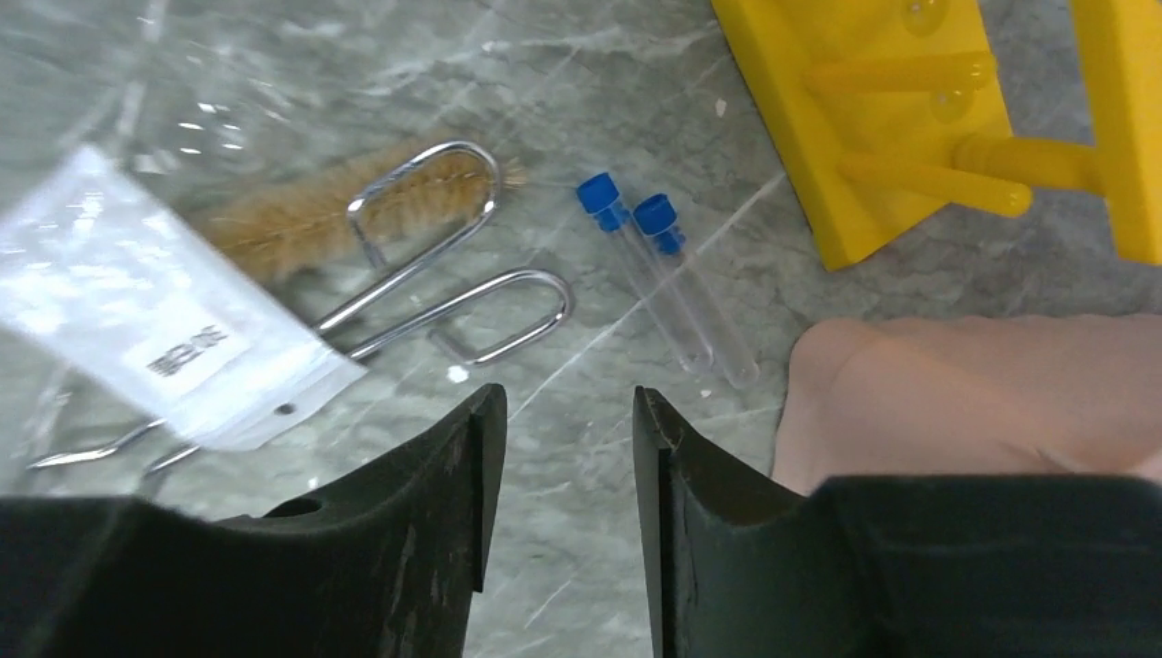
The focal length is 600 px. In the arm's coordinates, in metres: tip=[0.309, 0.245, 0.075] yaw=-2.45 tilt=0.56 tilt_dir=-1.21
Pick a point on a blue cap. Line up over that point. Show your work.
Blue cap: at (655, 215)
Going straight down, the gripper lands at: (537, 313)
Error right in the picture ≈ 0.041 m
Error up in the picture ≈ 0.035 m
Picture right, in the arm's axes = (cos(yaw), sin(yaw)) = (cos(-2.45), sin(-2.45)) = (-0.770, -0.638)
Picture up, in the arm's axes = (-sin(yaw), cos(yaw)) = (0.638, -0.770)
Move = error right × picture right + error up × picture up = 0.041 × (-0.770, -0.638) + 0.035 × (0.638, -0.770) = (-0.009, -0.053) m
New position = tip + move = (0.309, 0.245) + (-0.009, -0.053) = (0.300, 0.192) m
Length of the move = √((-0.009)² + (-0.053)²) = 0.054 m
Lined up already (within 0.02 m)? 0.054 ≥ 0.02, so no
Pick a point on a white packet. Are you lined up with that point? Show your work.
White packet: at (126, 298)
Going straight down, the gripper lands at: (537, 313)
Error right in the picture ≈ -0.116 m
Error up in the picture ≈ 0.020 m
Picture right, in the arm's axes = (cos(yaw), sin(yaw)) = (cos(-2.45), sin(-2.45)) = (-0.770, -0.638)
Picture up, in the arm's axes = (-sin(yaw), cos(yaw)) = (0.638, -0.770)
Move = error right × picture right + error up × picture up = -0.116 × (-0.770, -0.638) + 0.020 × (0.638, -0.770) = (0.102, 0.059) m
New position = tip + move = (0.309, 0.245) + (0.102, 0.059) = (0.411, 0.304) m
Length of the move = √(0.102² + 0.059²) = 0.118 m
Lined up (within 0.02 m)? 0.118 ≥ 0.02, so no
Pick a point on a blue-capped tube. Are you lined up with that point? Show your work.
Blue-capped tube: at (599, 195)
Going straight down, the gripper lands at: (537, 313)
Error right in the picture ≈ 0.021 m
Error up in the picture ≈ 0.042 m
Picture right, in the arm's axes = (cos(yaw), sin(yaw)) = (cos(-2.45), sin(-2.45)) = (-0.770, -0.638)
Picture up, in the arm's axes = (-sin(yaw), cos(yaw)) = (0.638, -0.770)
Move = error right × picture right + error up × picture up = 0.021 × (-0.770, -0.638) + 0.042 × (0.638, -0.770) = (0.011, -0.046) m
New position = tip + move = (0.309, 0.245) + (0.011, -0.046) = (0.320, 0.199) m
Length of the move = √(0.011² + (-0.046)²) = 0.047 m
Lined up (within 0.02 m)? 0.047 ≥ 0.02, so no
